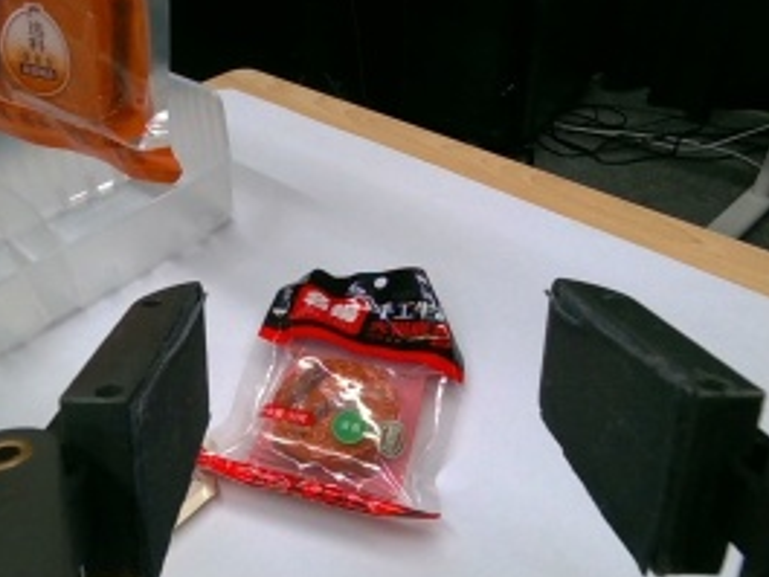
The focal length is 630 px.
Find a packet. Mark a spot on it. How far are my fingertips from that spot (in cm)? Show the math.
Where the fingertips would meet: pixel (370, 318), depth ≈ 11.2 cm
Packet: pixel (329, 436), depth ≈ 29.0 cm
Forward = object depth - fingertip depth = 29.0 - 11.2 = 17.8 cm
Right of the fingertips ≈ -0.5 cm
Down from the fingertips ≈ 6.5 cm
Distance = sqrt(forward^2 + right^2 + down^2) = sqrt(17.8^2 + (-0.5)^2 + 6.5^2) = 19.0 cm
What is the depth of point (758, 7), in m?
1.721
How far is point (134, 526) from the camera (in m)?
0.070
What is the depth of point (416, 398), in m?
0.311
